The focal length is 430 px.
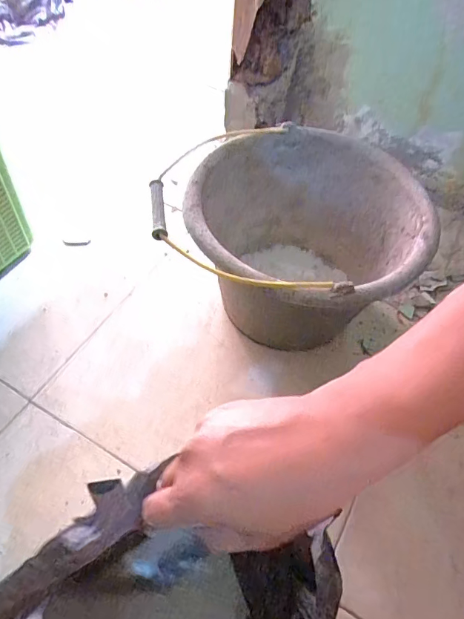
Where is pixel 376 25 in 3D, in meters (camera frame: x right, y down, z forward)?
(0.231, -0.452, 0.685)

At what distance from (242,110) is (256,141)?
14.14 inches

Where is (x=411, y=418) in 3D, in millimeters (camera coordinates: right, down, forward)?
(93, 56, 222)

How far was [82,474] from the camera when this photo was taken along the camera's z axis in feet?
1.629

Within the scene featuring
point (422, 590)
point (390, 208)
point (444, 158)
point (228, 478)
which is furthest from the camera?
point (444, 158)

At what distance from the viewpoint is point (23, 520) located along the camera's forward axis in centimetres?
46.6

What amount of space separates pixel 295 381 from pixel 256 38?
25.31 inches

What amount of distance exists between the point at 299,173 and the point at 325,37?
0.328 metres

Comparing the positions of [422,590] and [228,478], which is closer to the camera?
[228,478]

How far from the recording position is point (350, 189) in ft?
1.925

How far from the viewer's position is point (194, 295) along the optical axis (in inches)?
26.00

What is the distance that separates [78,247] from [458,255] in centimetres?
63.2

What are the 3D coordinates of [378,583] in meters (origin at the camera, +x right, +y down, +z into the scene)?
(0.153, 0.286, 0.450)

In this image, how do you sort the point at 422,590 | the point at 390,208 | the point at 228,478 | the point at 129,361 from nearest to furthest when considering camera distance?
the point at 228,478 < the point at 422,590 < the point at 390,208 < the point at 129,361

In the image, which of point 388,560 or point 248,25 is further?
point 248,25

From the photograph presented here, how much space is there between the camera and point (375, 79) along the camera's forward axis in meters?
0.873

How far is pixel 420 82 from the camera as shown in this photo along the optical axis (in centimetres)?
85.0

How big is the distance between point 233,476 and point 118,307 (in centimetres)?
46.7

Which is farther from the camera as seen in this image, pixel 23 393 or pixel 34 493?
pixel 23 393

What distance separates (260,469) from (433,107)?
0.731 m

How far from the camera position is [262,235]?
26.12 inches

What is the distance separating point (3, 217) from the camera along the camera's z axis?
624 millimetres

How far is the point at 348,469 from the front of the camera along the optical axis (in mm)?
222
